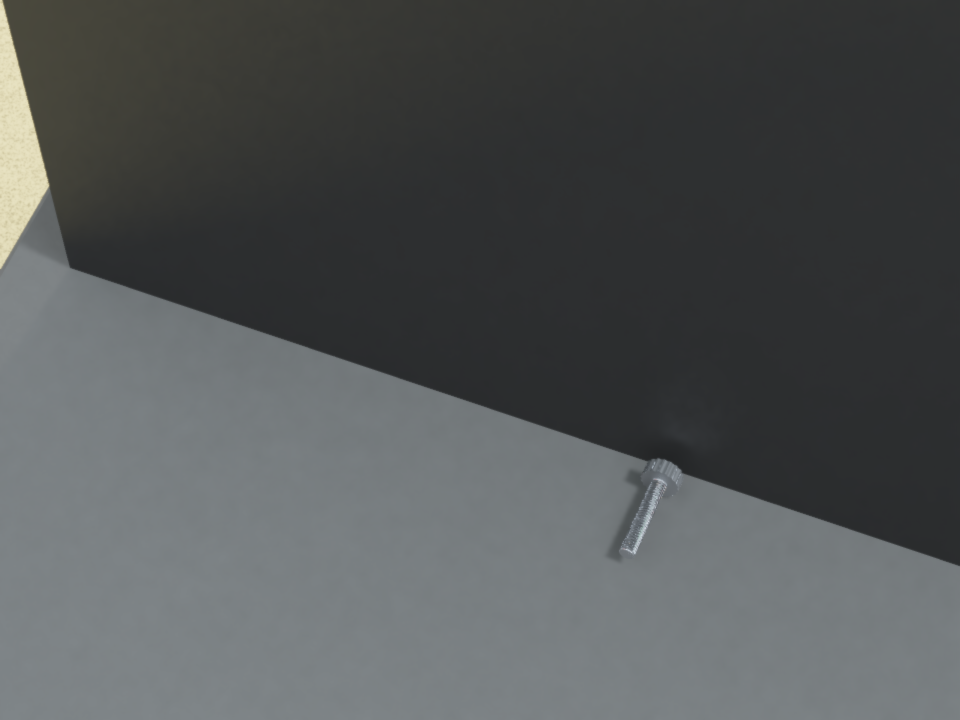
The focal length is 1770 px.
more remote of point [15, 112] and the bolt located at [657, 486] ... Point [15, 112].
sensor-to-point [195, 92] distance ... 0.295m.
camera proximity point [11, 120] vs point [568, 337] ... Point [568, 337].
